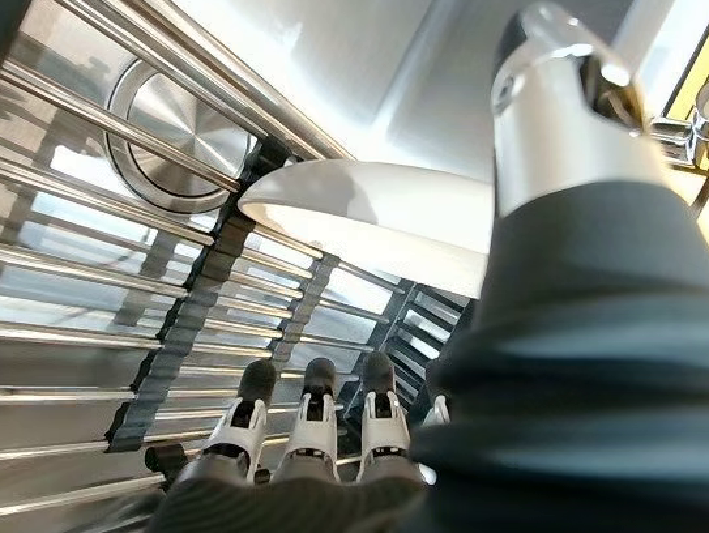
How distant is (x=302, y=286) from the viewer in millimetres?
264

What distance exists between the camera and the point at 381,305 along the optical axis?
1.169 ft

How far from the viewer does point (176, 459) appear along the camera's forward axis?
22.1 centimetres

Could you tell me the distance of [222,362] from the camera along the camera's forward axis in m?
0.25

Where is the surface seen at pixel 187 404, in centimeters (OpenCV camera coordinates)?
(-9.9, 8.2, 23.7)

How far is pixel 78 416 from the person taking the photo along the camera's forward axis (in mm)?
199

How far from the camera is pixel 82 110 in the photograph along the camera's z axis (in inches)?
5.59

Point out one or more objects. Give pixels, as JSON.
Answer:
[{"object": "plate", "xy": [361, 209]}, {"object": "sink drain", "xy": [176, 111]}]

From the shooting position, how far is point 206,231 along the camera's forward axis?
0.642ft

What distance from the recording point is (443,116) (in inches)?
16.83
